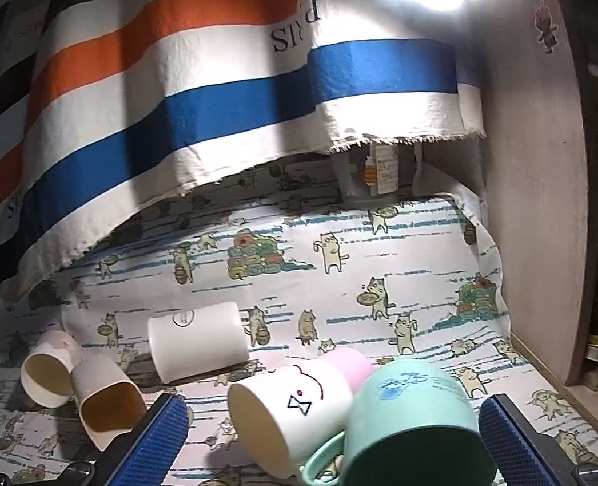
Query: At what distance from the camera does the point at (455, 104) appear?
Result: Approximately 35.0 centimeters
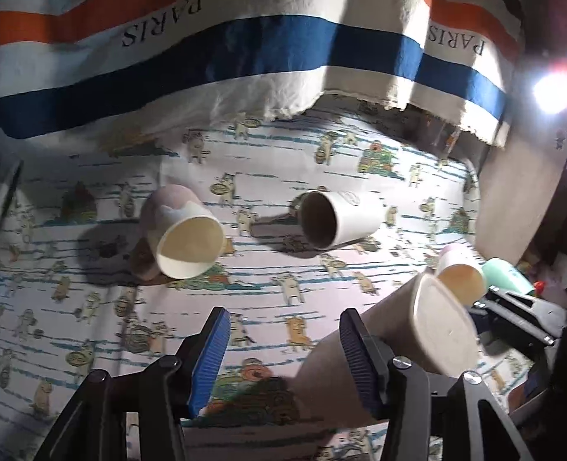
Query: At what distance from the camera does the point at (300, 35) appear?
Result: Approximately 19.9 centimeters
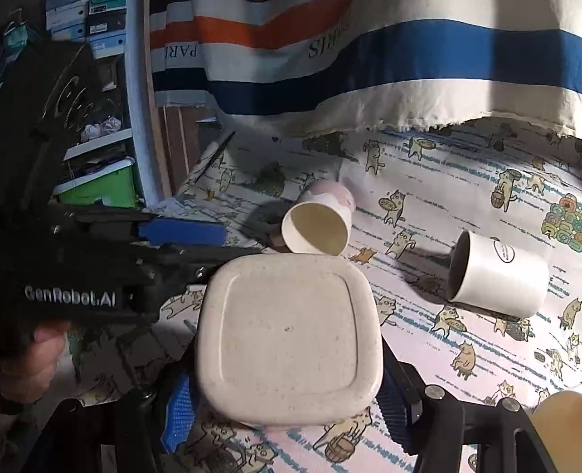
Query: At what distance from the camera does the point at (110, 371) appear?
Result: Approximately 20.1 centimeters
